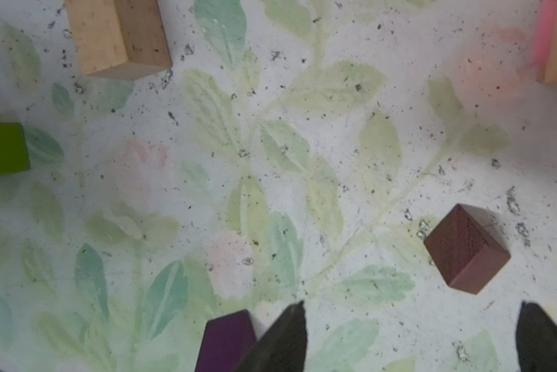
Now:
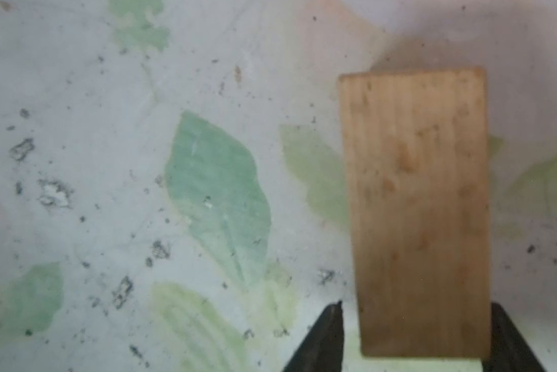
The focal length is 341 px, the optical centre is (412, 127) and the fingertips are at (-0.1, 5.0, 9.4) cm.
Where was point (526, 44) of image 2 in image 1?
out of view
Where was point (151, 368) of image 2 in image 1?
[179, 125]
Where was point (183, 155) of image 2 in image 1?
out of view
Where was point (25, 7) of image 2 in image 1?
out of view
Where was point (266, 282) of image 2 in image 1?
[243, 62]
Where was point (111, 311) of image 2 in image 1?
[159, 90]
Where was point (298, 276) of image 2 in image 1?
[260, 56]
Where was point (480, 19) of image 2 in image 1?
out of view
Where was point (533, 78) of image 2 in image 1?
out of view
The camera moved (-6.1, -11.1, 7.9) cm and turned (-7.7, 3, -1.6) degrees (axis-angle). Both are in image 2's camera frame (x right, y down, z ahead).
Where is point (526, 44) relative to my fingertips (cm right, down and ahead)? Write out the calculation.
Same point in image 1: out of view, so can't triangulate
Estimated depth ~ 9.0 cm
Right of the camera = (x - centre x) * depth / focal length = (526 - 412) * 9.0 / 341 = 3.0 cm
Down from the camera = (y - centre y) * depth / focal length = (44 - 127) * 9.0 / 341 = -2.2 cm
Offset = (right, down, depth) - fingertips = (3.0, -2.2, 9.0) - (-0.1, 5.0, 9.4) = (3.1, -7.2, -0.4) cm
Would closing now pinch that exact spot? no
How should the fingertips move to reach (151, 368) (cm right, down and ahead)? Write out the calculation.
Same point in image 1: (179, 125)
Lens distortion: small
Corrected for the turn = (179, 125) rotated by (7.7, -3, 1.6) degrees = (150, 71)
Shift in y = 71 - 368 = -297 px
Pixels from centre = 71 - 127 = -56 px
Depth = (focal length * move down - pixels from centre * move ahead) / shift = (341 * (-11.1) - (-56) * 7.9) / (-297) = (-3785.1 - (-442.4)) / (-297) = -3342.7 / (-297) = 11.3 cm
Right of the camera ~ -8.7 cm
Down from the camera ~ 7.5 cm
Offset = (right, down, depth) - fingertips = (-8.7, 7.5, 11.3) - (-0.1, 5.0, 9.4) = (-8.6, 2.5, 1.9) cm
Would closing now pinch that exact spot? no
